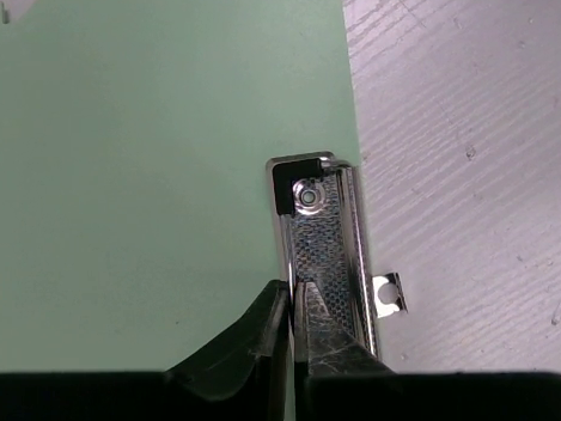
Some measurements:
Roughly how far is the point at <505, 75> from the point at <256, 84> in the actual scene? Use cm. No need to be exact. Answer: 8
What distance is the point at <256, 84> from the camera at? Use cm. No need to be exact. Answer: 15
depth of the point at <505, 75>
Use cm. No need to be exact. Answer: 15
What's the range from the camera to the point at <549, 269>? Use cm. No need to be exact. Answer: 15
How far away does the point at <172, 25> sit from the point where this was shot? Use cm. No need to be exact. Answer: 15
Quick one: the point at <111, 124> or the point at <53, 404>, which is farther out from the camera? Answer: point at <111, 124>
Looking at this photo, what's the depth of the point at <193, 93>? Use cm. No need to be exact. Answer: 15
